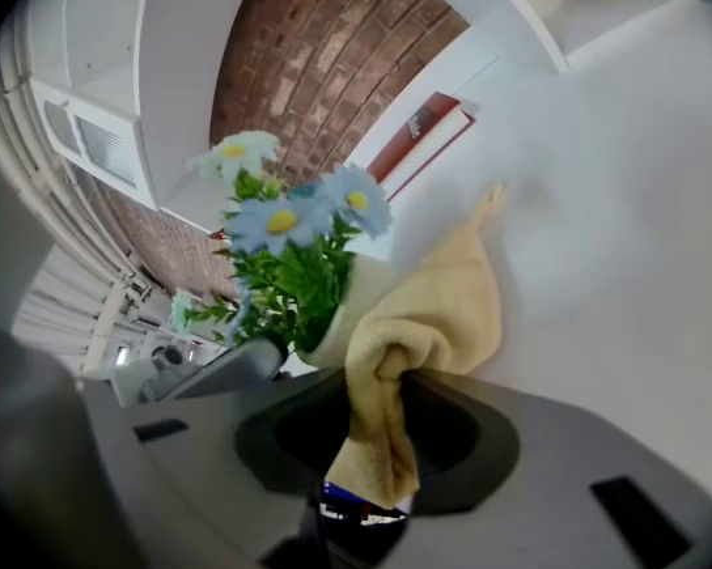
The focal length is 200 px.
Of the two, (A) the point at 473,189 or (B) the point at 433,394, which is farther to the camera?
(A) the point at 473,189

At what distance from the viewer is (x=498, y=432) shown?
39 mm

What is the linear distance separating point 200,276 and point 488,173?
7.964 ft

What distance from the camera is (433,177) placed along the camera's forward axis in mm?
233

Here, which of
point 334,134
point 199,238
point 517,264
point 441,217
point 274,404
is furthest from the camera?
point 199,238

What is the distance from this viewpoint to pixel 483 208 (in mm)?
143

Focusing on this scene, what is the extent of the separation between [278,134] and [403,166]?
0.496m

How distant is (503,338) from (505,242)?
2.77 inches

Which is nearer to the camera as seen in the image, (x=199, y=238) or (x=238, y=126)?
(x=238, y=126)

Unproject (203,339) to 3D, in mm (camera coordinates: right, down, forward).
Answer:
(-1724, 634, 1952)

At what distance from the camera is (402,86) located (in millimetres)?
337

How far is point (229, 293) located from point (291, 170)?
6.452 feet

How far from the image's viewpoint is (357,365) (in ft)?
0.304

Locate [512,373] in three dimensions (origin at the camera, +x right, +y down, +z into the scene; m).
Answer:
(0.090, 0.054, 0.091)

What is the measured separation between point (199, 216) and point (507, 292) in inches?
27.89

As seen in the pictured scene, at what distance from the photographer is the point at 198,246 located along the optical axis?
1.267 meters

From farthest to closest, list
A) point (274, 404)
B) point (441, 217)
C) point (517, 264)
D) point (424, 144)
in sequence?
1. point (424, 144)
2. point (441, 217)
3. point (517, 264)
4. point (274, 404)

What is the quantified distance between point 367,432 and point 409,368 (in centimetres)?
4.1

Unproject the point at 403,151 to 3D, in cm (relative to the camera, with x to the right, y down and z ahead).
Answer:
(7.1, -20.7, 26.3)

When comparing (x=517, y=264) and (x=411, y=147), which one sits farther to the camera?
(x=411, y=147)

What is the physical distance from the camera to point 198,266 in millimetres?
1601

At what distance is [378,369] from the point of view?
9.5 centimetres

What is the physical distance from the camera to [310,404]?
0.222ft
